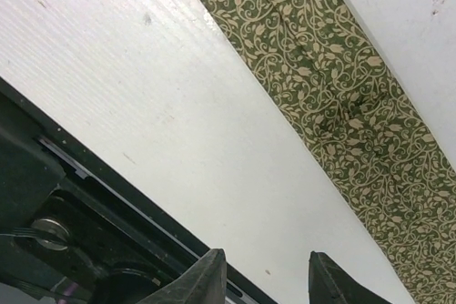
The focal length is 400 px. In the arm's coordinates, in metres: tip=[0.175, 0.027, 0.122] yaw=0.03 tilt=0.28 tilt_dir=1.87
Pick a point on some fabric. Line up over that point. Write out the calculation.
Fabric: pixel (294, 33)
Going straight down, the gripper lands at: (282, 134)
Offset right in the picture ≈ 0.005 m
Offset up in the picture ≈ 0.059 m
Picture right, in the arm's axes = (cos(yaw), sin(yaw)) = (cos(0.03), sin(0.03)) = (1.000, 0.030)
Picture up, in the arm's axes = (-sin(yaw), cos(yaw)) = (-0.030, 1.000)
Move = offset right * picture right + offset up * picture up = 0.005 * (1.000, 0.030) + 0.059 * (-0.030, 1.000) = (0.003, 0.059) m
Goal = tip + move = (0.175, 0.027) + (0.003, 0.059) = (0.178, 0.086) m
Distance to move = sqrt(0.003^2 + 0.059^2) = 0.059 m
Lined up before the move (within 0.02 m)? 0.059 >= 0.02, so no
